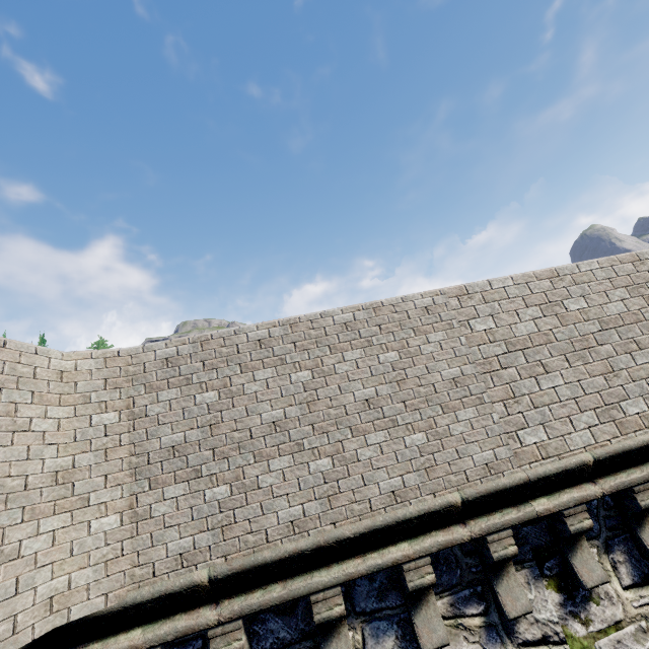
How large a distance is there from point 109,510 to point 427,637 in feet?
11.5

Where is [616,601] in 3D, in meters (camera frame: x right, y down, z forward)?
(3.41, 3.24, 3.79)

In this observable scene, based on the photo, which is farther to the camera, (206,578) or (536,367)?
(536,367)

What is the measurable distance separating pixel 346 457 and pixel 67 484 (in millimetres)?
2816

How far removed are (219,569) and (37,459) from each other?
6.59 ft

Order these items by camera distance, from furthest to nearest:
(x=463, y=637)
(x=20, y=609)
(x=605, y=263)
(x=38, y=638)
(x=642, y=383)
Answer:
(x=605, y=263) > (x=642, y=383) > (x=463, y=637) > (x=38, y=638) > (x=20, y=609)

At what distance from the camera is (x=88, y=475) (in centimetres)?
329

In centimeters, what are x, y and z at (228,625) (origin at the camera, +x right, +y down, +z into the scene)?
(-92, 290, 312)

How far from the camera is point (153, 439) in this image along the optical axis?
357 centimetres

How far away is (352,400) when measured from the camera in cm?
392

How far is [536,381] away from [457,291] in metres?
1.54

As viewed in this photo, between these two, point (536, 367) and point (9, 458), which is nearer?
point (9, 458)

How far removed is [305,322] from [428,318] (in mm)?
1669

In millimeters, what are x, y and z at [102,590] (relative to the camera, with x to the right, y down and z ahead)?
(-2042, 2453, 2990)

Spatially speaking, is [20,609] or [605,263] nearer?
[20,609]

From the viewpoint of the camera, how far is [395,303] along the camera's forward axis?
4.46 meters

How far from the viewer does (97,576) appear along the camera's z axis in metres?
3.01

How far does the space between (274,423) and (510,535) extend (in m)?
2.92

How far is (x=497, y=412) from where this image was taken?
4012mm

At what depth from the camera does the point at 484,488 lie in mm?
3631

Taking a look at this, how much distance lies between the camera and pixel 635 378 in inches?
171

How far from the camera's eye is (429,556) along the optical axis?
3.81m

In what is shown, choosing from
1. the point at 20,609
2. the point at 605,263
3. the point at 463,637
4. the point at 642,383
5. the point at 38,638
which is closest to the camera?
the point at 20,609
